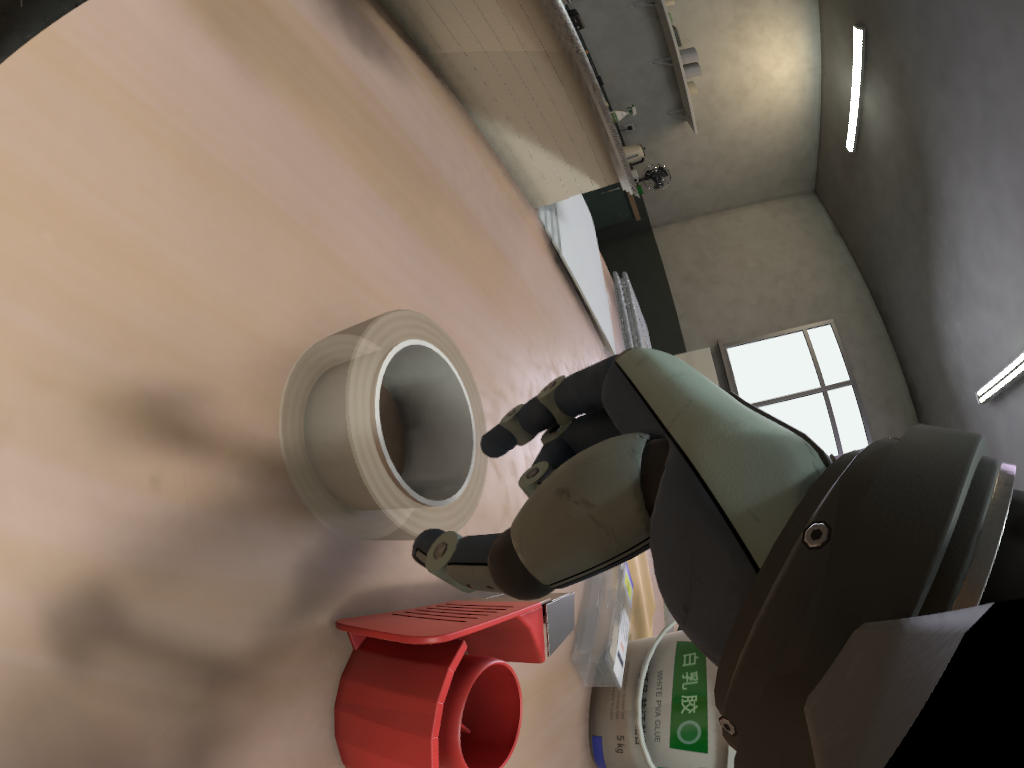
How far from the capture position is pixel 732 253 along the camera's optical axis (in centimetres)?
376.5

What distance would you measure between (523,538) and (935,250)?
11.243 feet

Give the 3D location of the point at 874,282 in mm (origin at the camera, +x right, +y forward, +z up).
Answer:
(3311, 2803, 927)

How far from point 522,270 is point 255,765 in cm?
54.0

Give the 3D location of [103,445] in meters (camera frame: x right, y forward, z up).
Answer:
(-0.136, 0.094, -0.021)

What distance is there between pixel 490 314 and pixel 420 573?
25.6 centimetres

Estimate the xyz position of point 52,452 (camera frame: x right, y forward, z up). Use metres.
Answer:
(-0.144, 0.075, -0.021)

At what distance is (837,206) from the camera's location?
10.145 ft

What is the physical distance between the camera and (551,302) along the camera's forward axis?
62.6 cm

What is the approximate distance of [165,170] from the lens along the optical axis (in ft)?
0.405

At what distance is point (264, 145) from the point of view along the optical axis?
17.8 cm

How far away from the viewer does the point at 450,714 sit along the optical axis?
0.496ft

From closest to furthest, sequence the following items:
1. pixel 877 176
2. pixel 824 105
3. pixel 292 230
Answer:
pixel 292 230 → pixel 877 176 → pixel 824 105

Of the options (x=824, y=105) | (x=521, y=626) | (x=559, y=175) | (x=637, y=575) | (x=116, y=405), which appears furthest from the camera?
(x=824, y=105)

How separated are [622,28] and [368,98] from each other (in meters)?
3.241

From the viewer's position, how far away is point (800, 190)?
3.546m

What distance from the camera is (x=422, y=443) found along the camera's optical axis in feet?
0.808

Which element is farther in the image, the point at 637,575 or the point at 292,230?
the point at 637,575

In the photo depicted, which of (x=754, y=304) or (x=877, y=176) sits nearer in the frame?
(x=877, y=176)

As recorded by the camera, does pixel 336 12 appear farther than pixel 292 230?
Yes

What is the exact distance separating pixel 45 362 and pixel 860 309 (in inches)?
176.84

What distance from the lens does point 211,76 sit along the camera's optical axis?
0.464ft

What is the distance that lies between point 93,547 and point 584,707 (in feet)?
1.745
